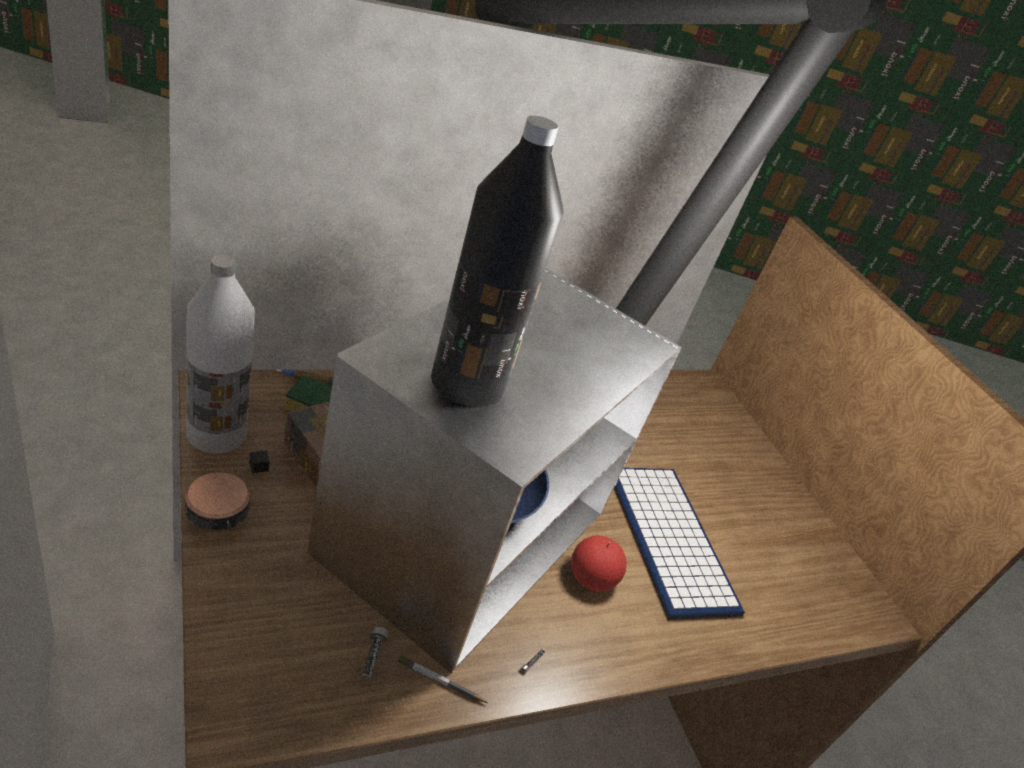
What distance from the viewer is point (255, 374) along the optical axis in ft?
4.406

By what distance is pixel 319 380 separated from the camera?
4.447ft

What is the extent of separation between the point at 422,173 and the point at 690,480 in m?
0.731

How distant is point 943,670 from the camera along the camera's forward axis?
2.211 meters

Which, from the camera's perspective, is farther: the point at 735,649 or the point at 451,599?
the point at 735,649

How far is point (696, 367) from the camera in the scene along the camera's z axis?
3.122 m

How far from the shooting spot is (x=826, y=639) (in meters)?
1.209

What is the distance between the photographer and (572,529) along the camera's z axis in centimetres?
124.2

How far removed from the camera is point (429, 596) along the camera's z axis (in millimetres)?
962

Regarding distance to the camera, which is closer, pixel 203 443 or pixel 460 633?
pixel 460 633

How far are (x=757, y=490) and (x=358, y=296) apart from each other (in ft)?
2.752

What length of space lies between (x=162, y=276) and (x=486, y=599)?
2087mm

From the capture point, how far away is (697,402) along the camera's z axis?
5.313 ft

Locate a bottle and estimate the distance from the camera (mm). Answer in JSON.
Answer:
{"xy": [219, 360], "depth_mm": 1079}

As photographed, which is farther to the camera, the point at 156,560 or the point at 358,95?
the point at 156,560

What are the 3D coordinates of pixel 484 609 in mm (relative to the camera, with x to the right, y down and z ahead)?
(-38, 311, 1083)

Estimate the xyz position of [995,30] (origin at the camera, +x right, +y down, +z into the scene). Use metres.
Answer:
(1.921, -1.404, 3.122)

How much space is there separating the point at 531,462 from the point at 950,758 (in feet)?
5.938
